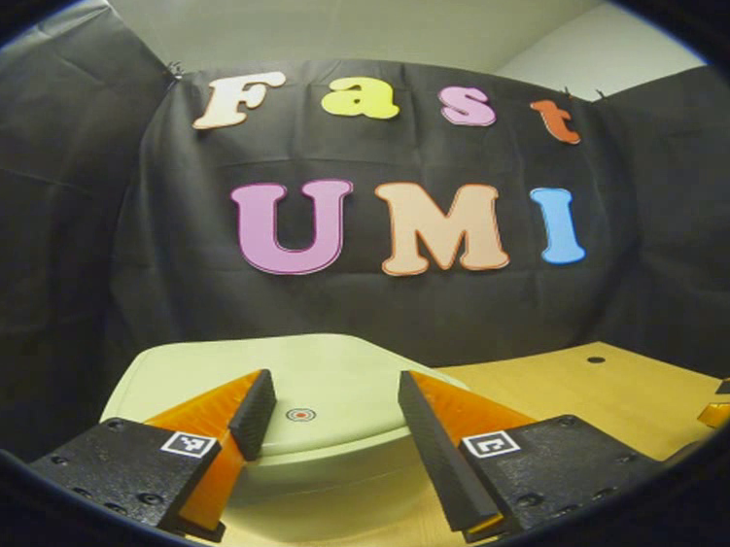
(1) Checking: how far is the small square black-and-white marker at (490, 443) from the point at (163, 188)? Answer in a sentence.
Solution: The straight-line distance between the small square black-and-white marker at (490, 443) and the point at (163, 188) is 92.8 cm.
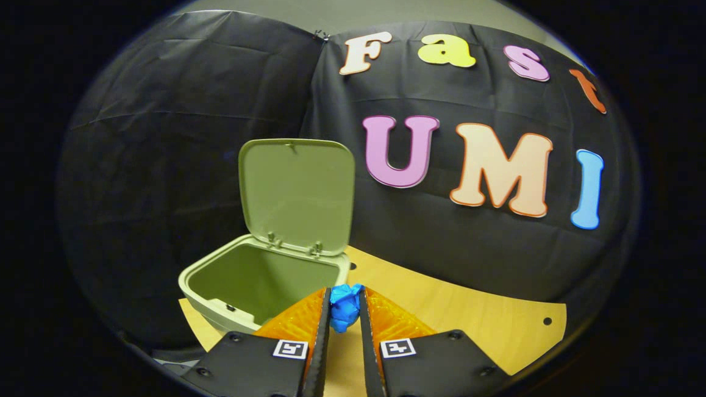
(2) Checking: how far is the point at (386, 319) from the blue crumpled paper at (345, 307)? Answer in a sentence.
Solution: The straight-line distance between the point at (386, 319) and the blue crumpled paper at (345, 307) is 4.1 cm.
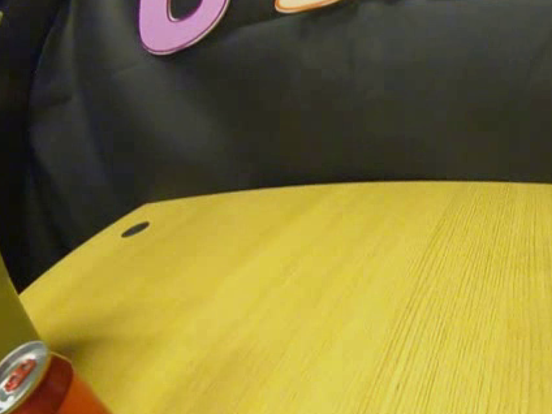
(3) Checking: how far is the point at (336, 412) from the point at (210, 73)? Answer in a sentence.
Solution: The straight-line distance between the point at (336, 412) and the point at (210, 73) is 71.6 cm.
